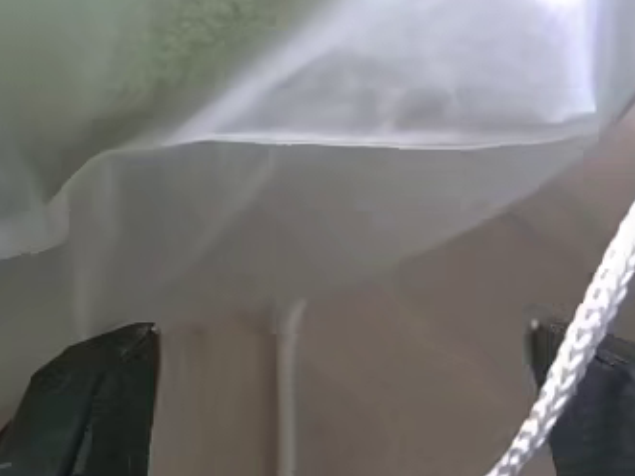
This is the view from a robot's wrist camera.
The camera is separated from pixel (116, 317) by 10.2 cm.
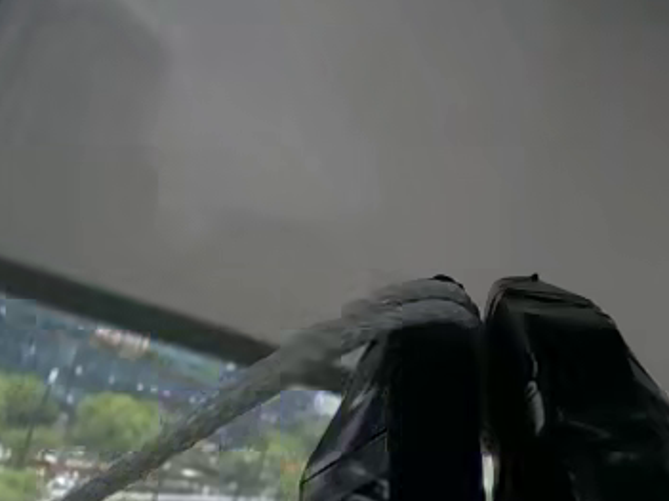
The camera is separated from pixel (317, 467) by 7.2 cm.
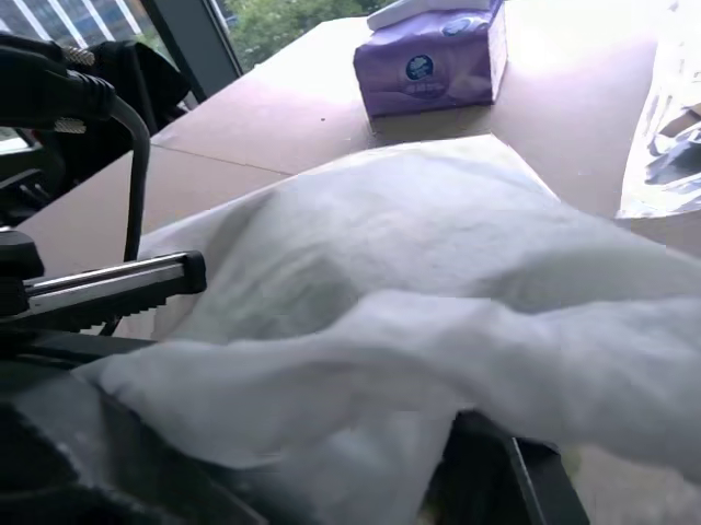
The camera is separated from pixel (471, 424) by 6.4 cm.
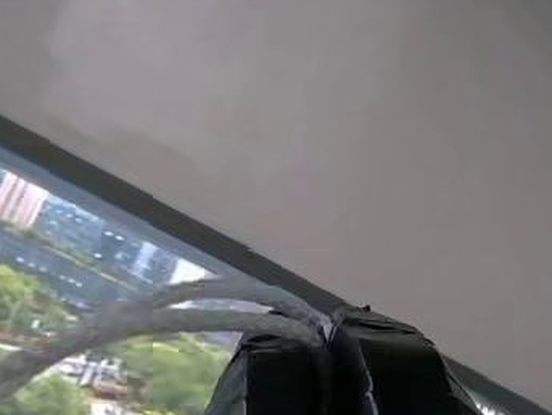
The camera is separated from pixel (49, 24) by 51.3 cm.
